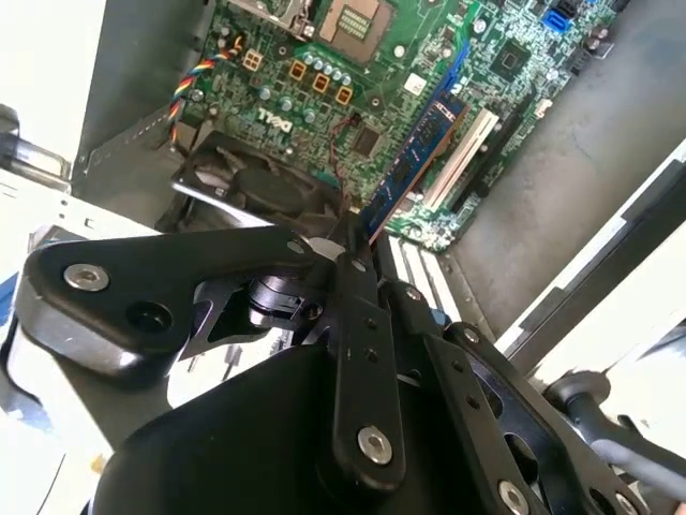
The distance from the camera to the point at <227, 19> is 28.3 centimetres.
From the camera's viewpoint, the farther of the point at <646, 415> and the point at <202, 420> is the point at <646, 415>.
Seen from the camera, of the point at <26, 142> and the point at <155, 351> the further one is the point at <26, 142>.
In the real scene, the point at <646, 415> and the point at <227, 19> are separated by 114.2 centimetres, point to point.
The photo places the point at <396, 196> at a depth of 14.7 centimetres.
